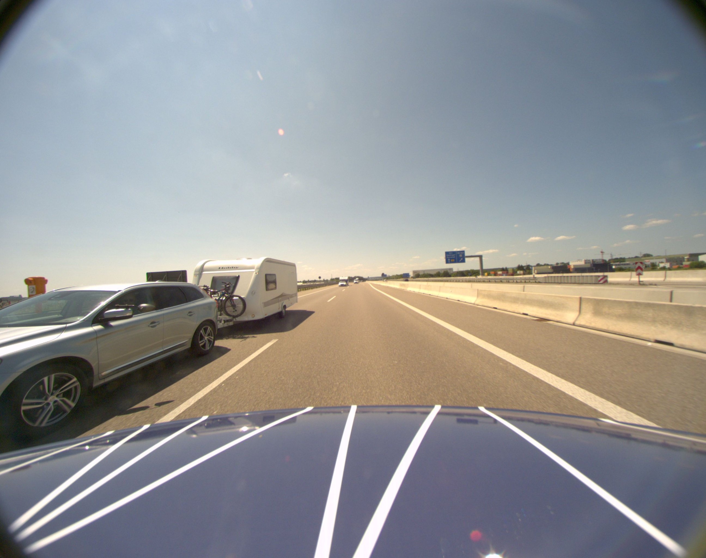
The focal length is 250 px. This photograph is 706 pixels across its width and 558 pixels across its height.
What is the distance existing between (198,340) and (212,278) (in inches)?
147

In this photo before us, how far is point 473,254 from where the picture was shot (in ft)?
258

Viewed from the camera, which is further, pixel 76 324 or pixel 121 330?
pixel 76 324

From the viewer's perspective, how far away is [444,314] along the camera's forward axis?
1088 centimetres

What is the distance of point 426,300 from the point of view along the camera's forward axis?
55.9ft

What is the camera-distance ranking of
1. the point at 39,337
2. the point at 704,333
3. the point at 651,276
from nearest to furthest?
the point at 39,337, the point at 704,333, the point at 651,276

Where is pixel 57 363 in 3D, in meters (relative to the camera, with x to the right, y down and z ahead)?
(-3.33, 0.91, 2.78)

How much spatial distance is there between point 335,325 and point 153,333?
5.76 metres

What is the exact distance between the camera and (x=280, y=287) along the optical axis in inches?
407

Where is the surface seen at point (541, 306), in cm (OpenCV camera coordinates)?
(634, 85, 841)

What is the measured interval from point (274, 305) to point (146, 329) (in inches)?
218

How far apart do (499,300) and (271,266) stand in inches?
383

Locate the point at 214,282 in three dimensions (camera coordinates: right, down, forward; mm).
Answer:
(-4666, 28, 8248)

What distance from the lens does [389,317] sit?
34.8 ft

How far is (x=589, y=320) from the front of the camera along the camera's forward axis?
6.63 metres

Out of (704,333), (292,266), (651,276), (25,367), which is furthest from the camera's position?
(651,276)

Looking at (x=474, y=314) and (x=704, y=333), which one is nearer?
(x=704, y=333)

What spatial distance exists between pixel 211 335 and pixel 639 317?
9.60 meters

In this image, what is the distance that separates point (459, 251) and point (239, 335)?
264 feet

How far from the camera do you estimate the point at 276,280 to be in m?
9.84

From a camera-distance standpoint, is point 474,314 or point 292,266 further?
point 292,266

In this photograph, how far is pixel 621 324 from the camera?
5.85 meters

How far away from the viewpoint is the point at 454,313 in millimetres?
10888
